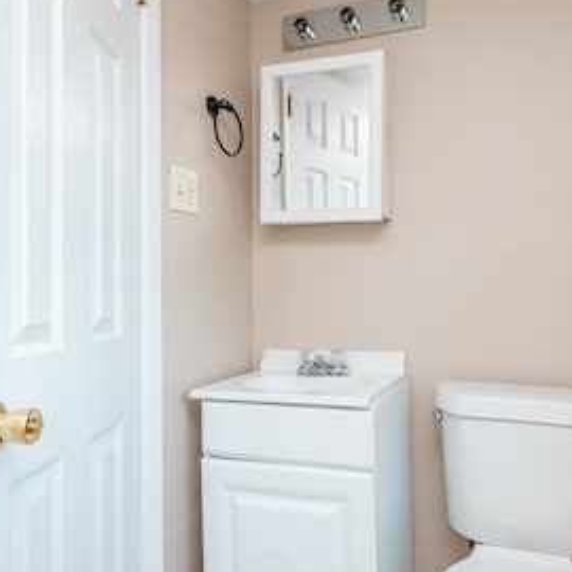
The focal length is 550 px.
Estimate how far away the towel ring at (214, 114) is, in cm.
163.6
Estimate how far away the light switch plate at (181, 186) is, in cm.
146.5
